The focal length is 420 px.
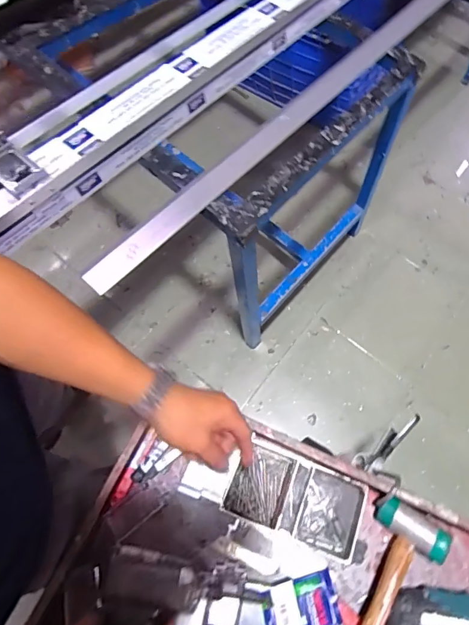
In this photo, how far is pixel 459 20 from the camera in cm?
179.8

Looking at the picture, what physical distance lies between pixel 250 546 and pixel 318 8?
1034mm

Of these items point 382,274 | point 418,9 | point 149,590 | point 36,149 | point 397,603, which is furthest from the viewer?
point 382,274

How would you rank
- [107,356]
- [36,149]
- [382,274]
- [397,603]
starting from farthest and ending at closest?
[382,274]
[36,149]
[397,603]
[107,356]

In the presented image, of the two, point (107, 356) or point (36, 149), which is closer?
point (107, 356)

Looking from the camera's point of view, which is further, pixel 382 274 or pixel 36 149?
pixel 382 274

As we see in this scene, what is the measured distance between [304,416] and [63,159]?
102.4 centimetres

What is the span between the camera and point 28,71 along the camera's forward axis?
1.821 meters

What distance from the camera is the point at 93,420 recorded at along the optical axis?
1436 mm

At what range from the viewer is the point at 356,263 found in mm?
1535

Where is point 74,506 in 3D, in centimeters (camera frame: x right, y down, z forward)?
(-21.4, 26.2, 72.3)

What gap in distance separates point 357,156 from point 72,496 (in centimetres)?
145.3

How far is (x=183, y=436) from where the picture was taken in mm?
512

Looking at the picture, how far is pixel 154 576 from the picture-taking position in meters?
0.578

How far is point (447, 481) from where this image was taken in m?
1.278

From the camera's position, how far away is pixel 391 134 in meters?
0.990

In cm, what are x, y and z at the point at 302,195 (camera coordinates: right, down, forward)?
(29.2, -50.4, 168.0)

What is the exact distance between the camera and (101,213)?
174.7 centimetres

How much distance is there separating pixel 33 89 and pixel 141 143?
148.9 cm

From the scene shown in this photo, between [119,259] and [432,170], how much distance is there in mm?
1437

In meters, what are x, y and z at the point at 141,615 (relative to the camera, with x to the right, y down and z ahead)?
(-0.091, 0.326, 0.573)

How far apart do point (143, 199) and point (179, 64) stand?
1000 millimetres

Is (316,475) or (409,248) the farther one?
(409,248)
